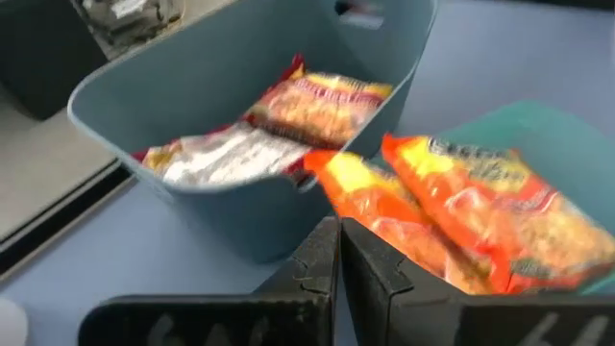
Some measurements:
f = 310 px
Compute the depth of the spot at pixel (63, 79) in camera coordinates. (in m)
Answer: 1.998 m
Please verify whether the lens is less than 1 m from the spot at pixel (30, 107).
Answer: no
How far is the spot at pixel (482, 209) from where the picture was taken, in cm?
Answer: 17.3 cm
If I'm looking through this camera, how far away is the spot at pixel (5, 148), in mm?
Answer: 1857 mm
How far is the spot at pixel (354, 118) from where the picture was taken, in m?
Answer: 0.281 m
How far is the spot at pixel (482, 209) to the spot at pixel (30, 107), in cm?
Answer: 256.2 cm
